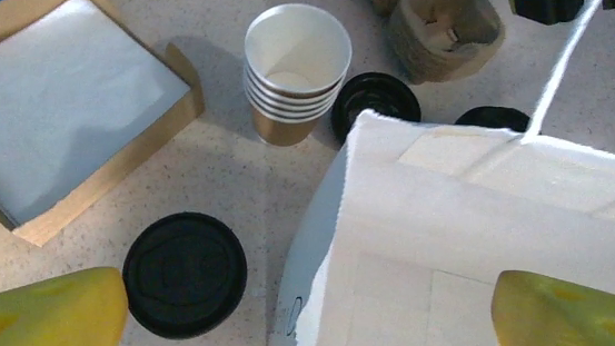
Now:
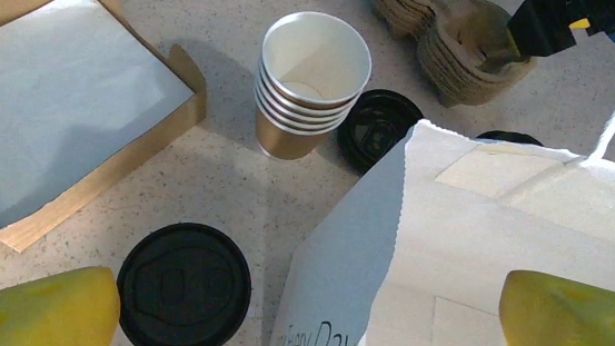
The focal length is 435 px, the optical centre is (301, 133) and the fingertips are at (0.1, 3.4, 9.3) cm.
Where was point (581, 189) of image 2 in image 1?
[530, 164]
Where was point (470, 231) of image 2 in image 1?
[443, 207]
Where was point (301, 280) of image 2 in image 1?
[292, 261]
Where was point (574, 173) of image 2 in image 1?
[519, 149]
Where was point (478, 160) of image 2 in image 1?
[430, 143]
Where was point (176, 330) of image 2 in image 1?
[178, 311]
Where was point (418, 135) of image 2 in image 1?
[365, 124]
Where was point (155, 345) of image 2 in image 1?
[160, 325]
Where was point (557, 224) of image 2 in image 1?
[519, 196]
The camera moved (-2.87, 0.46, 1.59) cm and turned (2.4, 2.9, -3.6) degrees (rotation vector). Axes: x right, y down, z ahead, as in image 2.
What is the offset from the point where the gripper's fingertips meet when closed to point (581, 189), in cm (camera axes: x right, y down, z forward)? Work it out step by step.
Match in image 1: (530, 164)
Lens distortion: small
With the camera's turn undone = (530, 164) rotated by (-2.4, -2.9, 3.6) degrees = (501, 195)
Parallax in x = 501 − 581 = -80 px
Pixels from centre = 501 − 301 = 200 px
Depth = (focal length × move right − pixels from centre × move ahead) / parallax = (435 × (-2.87) − 200 × 1.59) / (-80) = (-1248.45 − 318) / (-80) = -1566.45 / (-80) = 19.6 cm
Right of the camera ≈ 12.8 cm
Down from the camera ≈ 2.5 cm
From the fingertips = (right, down, depth) − fingertips = (12.8, 2.5, 19.6) − (0.1, 3.4, 9.3) = (12.7, -0.9, 10.3) cm
Would closing now pinch that exact spot? no
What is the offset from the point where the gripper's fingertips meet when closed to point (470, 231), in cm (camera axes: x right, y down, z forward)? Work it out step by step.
Match in image 1: (443, 207)
Lens distortion: small
With the camera's turn undone = (443, 207) rotated by (-2.4, -2.9, 3.6) degrees = (415, 233)
Parallax in x = 415 − 470 = -55 px
Pixels from centre = 415 − 301 = 114 px
Depth = (focal length × move right − pixels from centre × move ahead) / parallax = (435 × (-2.87) − 114 × 1.59) / (-55) = (-1248.45 − 181.26) / (-55) = -1429.71 / (-55) = 26.0 cm
Right of the camera = (x − centre x) × depth / focal length = (470 − 301) × 26.0 / 435 = 10.1 cm
Down from the camera = (y − centre y) × depth / focal length = (231 − 133) × 26.0 / 435 = 5.9 cm
From the fingertips = (right, down, depth) − fingertips = (10.1, 5.9, 26.0) − (0.1, 3.4, 9.3) = (10.0, 2.5, 16.7) cm
Would closing now pinch that exact spot? no
